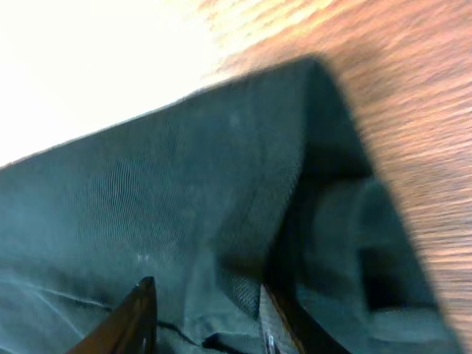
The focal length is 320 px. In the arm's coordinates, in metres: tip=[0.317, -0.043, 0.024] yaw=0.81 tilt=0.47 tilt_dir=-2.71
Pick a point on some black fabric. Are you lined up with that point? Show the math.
Black fabric: pixel (220, 197)
Spot straight below the gripper: (241, 257)
Offset right in the picture ~ -0.012 m
Offset up in the picture ~ 0.019 m
Picture right, in the arm's axes = (cos(yaw), sin(yaw)) = (cos(0.81), sin(0.81)) = (0.689, 0.724)
Picture up, in the arm's axes = (-sin(yaw), cos(yaw)) = (-0.724, 0.689)
Move = offset right * picture right + offset up * picture up = -0.012 * (0.689, 0.724) + 0.019 * (-0.724, 0.689) = (-0.022, 0.004) m
New position = tip + move = (0.317, -0.043) + (-0.022, 0.004) = (0.295, -0.039) m
Length of the move = sqrt((-0.022)**2 + 0.004**2) = 0.022 m
Lined up (within 0.02 m)? 0.022 >= 0.02, so no
